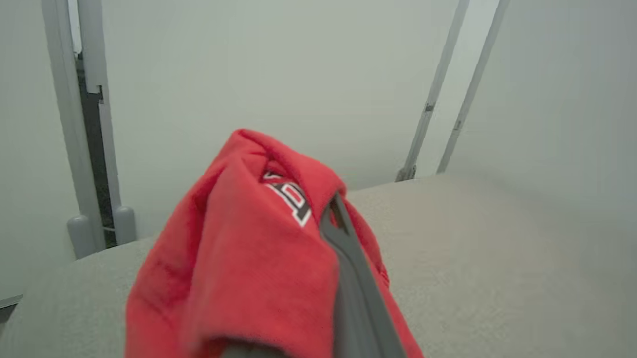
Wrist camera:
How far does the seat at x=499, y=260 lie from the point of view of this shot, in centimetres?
That's 43.7 cm.
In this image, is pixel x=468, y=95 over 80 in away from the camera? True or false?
false
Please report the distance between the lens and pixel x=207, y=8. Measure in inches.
21.0 in from the camera.
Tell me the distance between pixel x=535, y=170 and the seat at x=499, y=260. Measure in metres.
Roughly 0.582 m.
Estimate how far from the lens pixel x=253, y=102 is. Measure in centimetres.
Somewhere near 68.3 cm.
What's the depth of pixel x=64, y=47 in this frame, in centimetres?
I'd estimate 44.1 cm.
